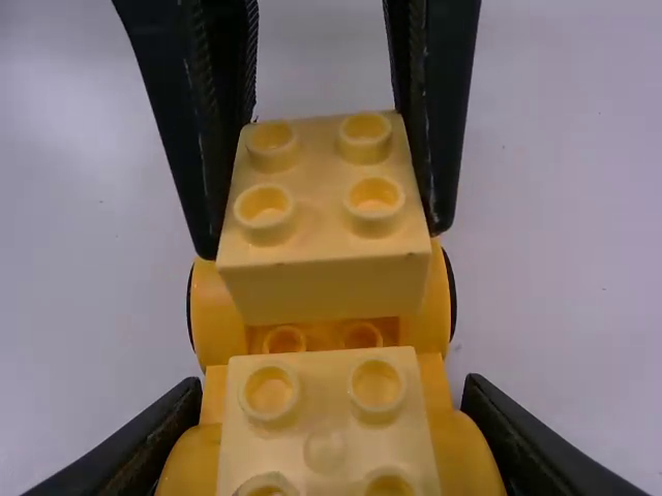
> Is the block @ (325,238) more than 1 centimetre in width?
yes
